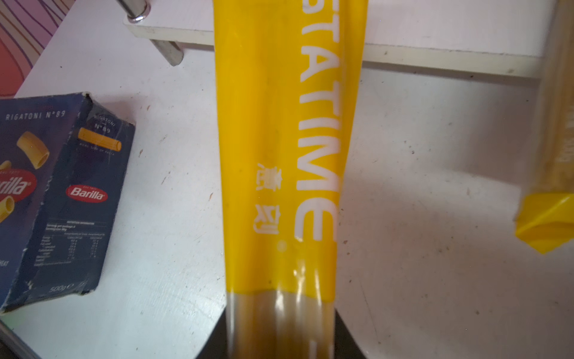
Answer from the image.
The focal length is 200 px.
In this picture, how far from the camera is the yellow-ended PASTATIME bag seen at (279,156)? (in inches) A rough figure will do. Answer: That's 3 in.
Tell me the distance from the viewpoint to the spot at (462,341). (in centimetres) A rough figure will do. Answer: It's about 15 cm away.
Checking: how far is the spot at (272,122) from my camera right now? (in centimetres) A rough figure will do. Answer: That's 8 cm.
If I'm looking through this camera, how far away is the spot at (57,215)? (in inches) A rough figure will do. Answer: Depth: 7 in.
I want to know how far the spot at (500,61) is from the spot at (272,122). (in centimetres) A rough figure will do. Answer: The distance is about 17 cm.
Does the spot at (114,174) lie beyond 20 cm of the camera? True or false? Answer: True.
